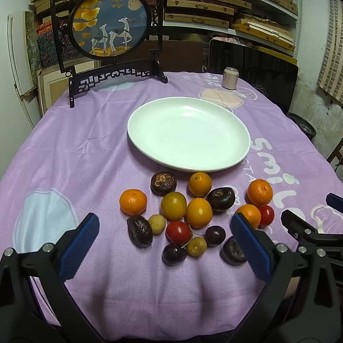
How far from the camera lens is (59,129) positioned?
349mm

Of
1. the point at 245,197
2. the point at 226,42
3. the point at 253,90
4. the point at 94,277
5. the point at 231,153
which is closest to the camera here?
the point at 94,277

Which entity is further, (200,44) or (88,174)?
(200,44)

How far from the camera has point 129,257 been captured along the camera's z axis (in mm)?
178

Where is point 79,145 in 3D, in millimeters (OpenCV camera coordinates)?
(-200, -55, 309)

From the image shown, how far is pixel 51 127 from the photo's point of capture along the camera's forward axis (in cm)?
35.9

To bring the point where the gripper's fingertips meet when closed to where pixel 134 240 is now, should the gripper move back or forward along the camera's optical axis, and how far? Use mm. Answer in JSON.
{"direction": "forward", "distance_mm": 50}

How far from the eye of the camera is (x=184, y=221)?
21.4cm

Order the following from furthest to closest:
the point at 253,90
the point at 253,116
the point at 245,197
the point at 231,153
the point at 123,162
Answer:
the point at 253,90, the point at 253,116, the point at 231,153, the point at 123,162, the point at 245,197

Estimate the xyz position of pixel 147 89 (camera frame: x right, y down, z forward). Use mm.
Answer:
(-82, -291, 522)

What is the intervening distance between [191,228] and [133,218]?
80 mm

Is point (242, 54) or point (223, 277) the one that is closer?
point (223, 277)

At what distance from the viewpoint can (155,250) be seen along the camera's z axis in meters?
0.19

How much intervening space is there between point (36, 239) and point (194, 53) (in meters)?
1.41

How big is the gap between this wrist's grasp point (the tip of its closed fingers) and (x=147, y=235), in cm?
6.5

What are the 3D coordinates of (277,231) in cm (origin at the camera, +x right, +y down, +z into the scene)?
(17.2, 9.6, 20.6)

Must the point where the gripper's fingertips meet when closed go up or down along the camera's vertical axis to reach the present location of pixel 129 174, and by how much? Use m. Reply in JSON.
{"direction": "up", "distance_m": 0.027}

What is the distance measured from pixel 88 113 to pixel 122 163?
0.831 feet

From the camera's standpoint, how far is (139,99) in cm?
45.8

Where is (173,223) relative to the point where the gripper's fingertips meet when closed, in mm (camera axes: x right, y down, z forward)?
(9, 32, 64)

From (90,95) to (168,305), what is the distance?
63.3cm

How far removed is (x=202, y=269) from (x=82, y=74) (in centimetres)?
65.4

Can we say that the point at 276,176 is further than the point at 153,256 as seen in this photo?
Yes

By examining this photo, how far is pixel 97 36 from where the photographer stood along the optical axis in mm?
365

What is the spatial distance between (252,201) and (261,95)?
0.58m

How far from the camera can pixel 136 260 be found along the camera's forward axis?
176 mm

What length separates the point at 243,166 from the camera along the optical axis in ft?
0.97
